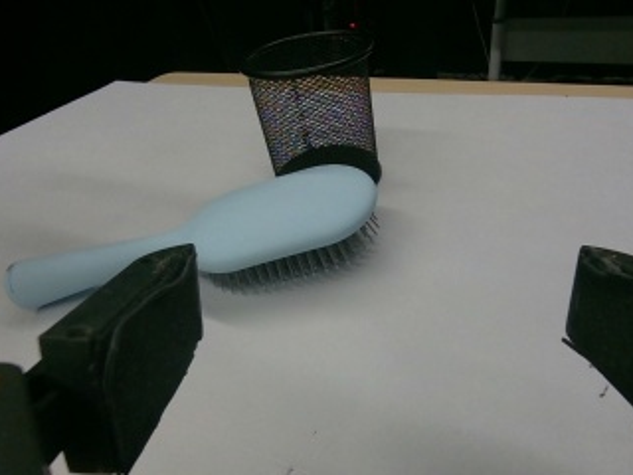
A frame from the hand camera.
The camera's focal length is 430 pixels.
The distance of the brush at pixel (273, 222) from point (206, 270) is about 4.5 centimetres.
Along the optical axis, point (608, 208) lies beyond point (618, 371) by 18.6 centimetres.
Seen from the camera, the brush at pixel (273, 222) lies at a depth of 23.6 centimetres.
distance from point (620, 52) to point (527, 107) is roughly 134.4 centimetres
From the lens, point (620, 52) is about 133.6 centimetres away.
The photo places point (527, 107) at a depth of 37.9 centimetres.
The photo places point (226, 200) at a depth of 26.5 centimetres.
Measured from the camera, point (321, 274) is 25.8 centimetres away.
